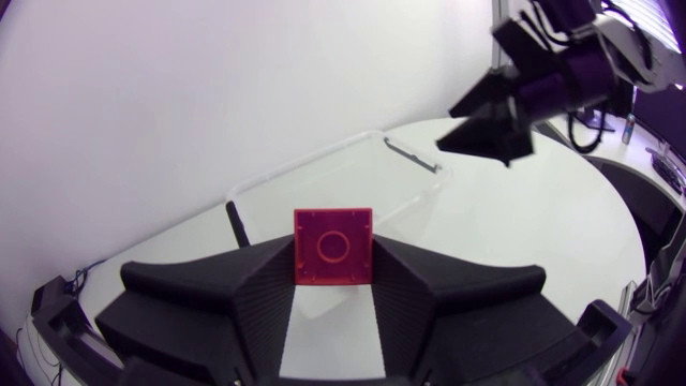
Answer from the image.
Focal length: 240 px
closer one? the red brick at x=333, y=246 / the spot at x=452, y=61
the red brick at x=333, y=246
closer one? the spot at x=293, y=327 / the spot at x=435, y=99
the spot at x=293, y=327
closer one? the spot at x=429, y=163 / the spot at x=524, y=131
the spot at x=524, y=131
